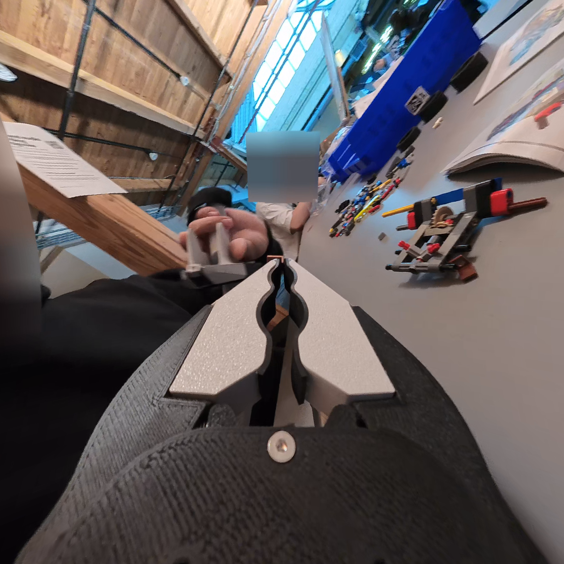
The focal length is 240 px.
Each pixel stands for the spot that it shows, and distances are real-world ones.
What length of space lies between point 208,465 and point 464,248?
17.2cm

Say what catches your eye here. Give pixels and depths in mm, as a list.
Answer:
- blue bin [396,101]: 472 mm
- grey table [458,351]: 121 mm
- open instruction booklet [518,143]: 147 mm

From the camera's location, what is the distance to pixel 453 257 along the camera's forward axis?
0.510 feet

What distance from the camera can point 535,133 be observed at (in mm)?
140

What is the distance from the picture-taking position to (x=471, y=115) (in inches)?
11.22

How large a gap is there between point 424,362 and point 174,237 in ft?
3.493

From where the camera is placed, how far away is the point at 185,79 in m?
3.511

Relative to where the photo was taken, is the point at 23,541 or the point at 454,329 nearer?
the point at 454,329

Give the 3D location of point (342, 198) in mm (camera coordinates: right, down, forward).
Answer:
(184, -255, 719)

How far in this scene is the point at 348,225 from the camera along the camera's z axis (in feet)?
1.433

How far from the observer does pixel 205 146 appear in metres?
4.989

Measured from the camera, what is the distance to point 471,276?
0.139 metres

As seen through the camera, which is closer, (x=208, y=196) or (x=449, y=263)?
(x=449, y=263)

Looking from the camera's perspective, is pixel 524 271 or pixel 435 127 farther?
pixel 435 127

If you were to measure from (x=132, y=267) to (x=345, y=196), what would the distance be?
0.864 meters

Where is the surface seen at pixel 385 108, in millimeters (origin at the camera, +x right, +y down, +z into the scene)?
(209, -349, 476)

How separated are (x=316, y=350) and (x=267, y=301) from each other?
0.108 ft

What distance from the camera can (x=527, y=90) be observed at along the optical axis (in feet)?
0.704
